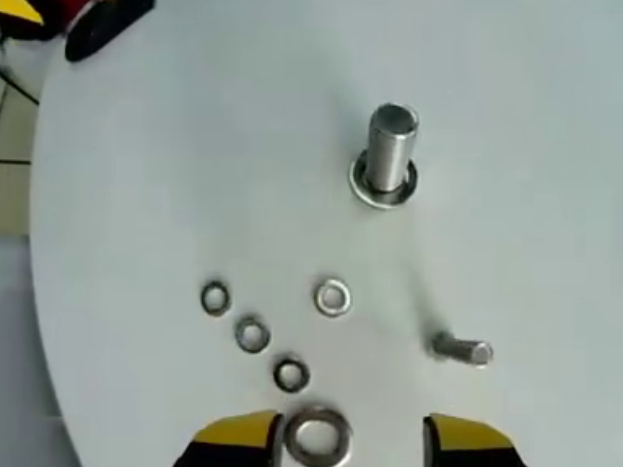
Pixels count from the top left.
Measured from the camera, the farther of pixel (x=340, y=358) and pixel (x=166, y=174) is pixel (x=166, y=174).
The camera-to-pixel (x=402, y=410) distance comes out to 6 in.
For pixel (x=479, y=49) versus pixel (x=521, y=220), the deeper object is pixel (x=479, y=49).
